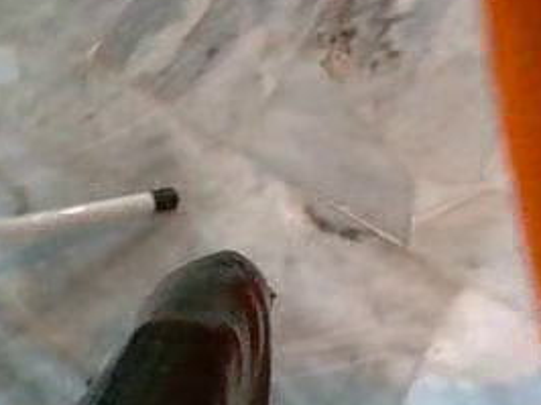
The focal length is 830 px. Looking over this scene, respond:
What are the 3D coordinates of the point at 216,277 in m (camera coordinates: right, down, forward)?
(-0.006, 0.009, 0.093)

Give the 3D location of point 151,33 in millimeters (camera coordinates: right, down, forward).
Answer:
(-158, -227, 1167)

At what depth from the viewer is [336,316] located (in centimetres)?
82.3

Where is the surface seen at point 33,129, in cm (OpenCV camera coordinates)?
(-30.5, -9.2, 112.0)

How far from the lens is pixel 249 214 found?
0.930 m

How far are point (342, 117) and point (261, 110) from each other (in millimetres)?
105

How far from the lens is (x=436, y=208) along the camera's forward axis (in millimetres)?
866

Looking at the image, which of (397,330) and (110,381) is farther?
(397,330)

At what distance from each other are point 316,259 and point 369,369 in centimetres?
14.2

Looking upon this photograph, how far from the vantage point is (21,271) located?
0.977m

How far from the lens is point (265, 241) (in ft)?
2.963

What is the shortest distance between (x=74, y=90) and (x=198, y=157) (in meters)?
0.244

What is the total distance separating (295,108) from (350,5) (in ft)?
0.596

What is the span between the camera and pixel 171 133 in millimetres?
1039

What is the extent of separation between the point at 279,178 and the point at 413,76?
20.3 centimetres

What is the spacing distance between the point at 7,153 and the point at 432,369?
0.636m

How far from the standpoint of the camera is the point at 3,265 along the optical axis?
3.248 feet

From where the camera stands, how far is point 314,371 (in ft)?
2.610

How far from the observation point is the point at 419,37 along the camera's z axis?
1017mm
